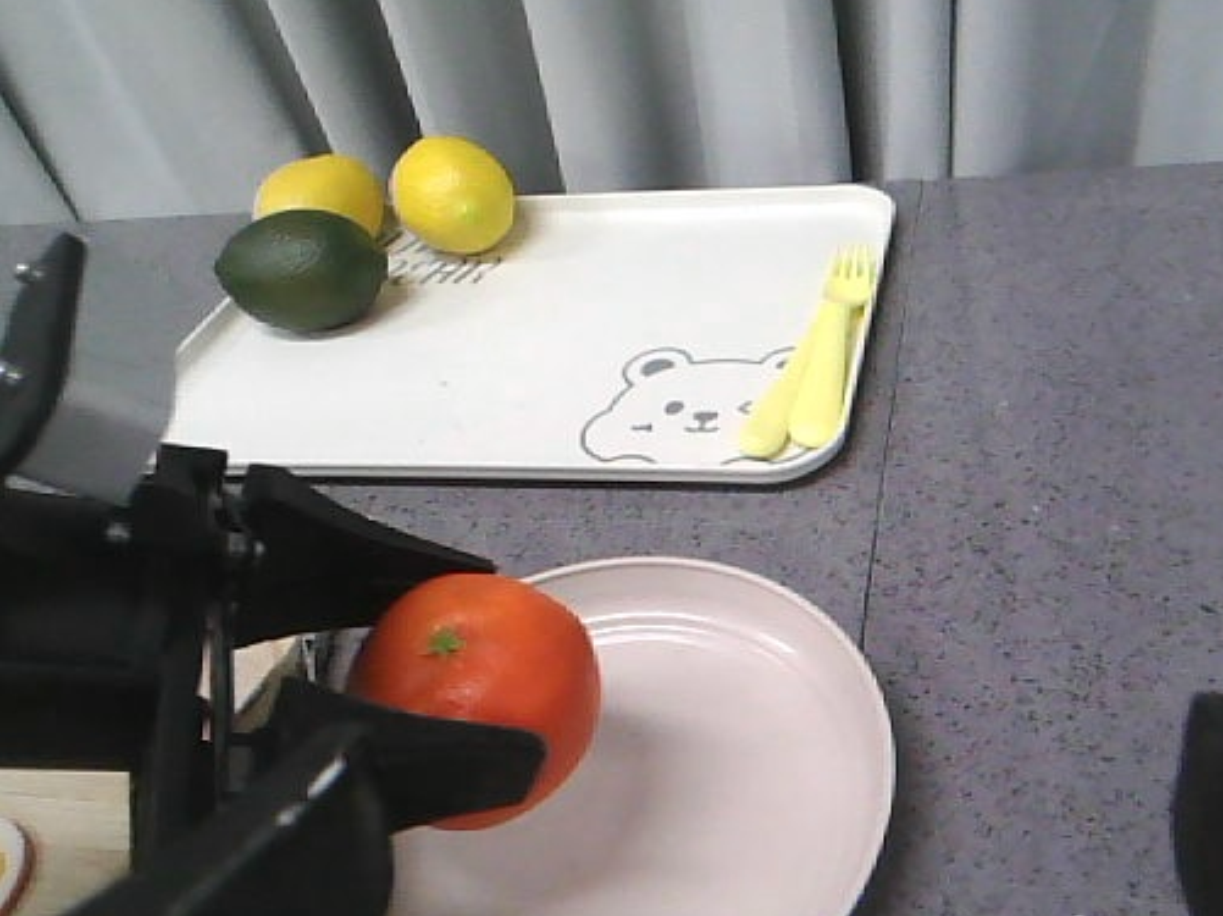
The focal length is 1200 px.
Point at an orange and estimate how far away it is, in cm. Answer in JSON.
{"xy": [474, 694], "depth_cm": 31.7}
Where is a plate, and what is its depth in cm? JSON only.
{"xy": [706, 887], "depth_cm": 36.8}
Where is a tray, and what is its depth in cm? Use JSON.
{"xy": [560, 328], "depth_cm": 64.2}
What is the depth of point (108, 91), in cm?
79.0
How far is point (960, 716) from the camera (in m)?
0.410
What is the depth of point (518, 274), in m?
0.696
